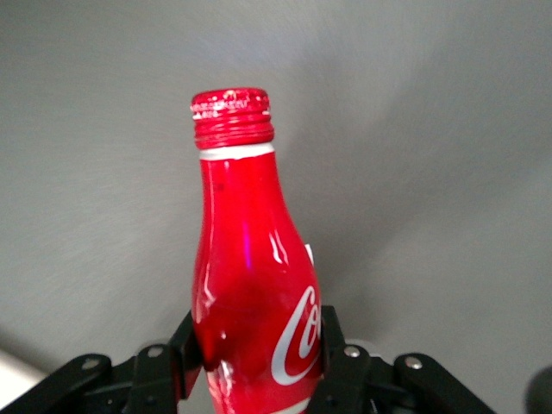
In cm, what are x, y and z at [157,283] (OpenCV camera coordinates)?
(-7.9, 4.9, 21.3)

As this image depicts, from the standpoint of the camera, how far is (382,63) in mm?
189

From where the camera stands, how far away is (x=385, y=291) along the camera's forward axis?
217 millimetres

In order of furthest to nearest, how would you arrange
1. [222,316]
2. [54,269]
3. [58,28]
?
[54,269] > [58,28] > [222,316]

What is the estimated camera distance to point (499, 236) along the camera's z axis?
21.2 centimetres

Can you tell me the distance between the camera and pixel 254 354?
0.352 feet

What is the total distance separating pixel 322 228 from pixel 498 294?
0.419 feet

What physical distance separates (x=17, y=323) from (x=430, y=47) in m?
0.31

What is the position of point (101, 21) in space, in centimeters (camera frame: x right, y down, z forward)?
(-9.8, -10.2, 18.1)

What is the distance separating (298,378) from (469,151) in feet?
0.55

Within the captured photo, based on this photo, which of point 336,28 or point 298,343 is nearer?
point 298,343

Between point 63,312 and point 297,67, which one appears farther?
point 63,312

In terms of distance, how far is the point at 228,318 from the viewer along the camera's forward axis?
4.22 inches

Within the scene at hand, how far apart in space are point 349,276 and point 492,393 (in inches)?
5.46

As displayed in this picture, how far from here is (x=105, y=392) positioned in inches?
3.78

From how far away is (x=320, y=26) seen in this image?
0.18 metres

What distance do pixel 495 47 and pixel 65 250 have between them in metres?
0.28

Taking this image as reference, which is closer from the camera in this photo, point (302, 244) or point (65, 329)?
point (302, 244)

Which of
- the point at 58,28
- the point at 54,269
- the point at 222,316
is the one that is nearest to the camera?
the point at 222,316

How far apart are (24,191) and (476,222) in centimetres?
28.0

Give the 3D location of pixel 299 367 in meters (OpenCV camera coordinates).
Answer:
(0.007, 0.055, 0.114)

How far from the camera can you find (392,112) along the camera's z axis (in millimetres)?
195

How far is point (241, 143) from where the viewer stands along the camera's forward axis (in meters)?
0.10
